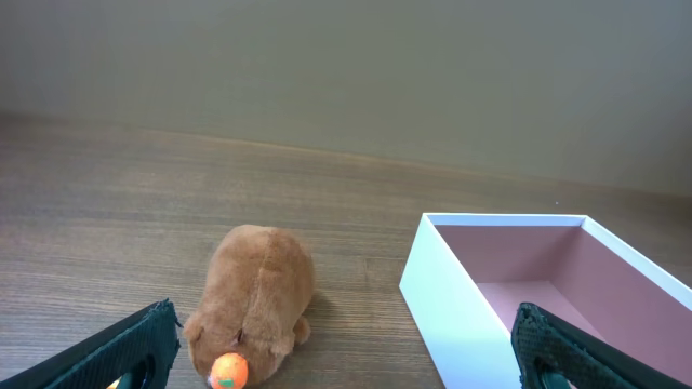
Input: Self-check: in my camera frame, up or down to aim at the brown plush bear? Answer in a sentence.
Output: Shift down, then it points at the brown plush bear.
Input: How far must the end effector move forward until its tips are level with the brown plush bear? Roughly is fine. Tell me briefly.
Output: Around 9 cm to go.
Input: Tell me which way, left or right, the TCP should go for the brown plush bear. Tell me briefly.
Output: Hmm, left.
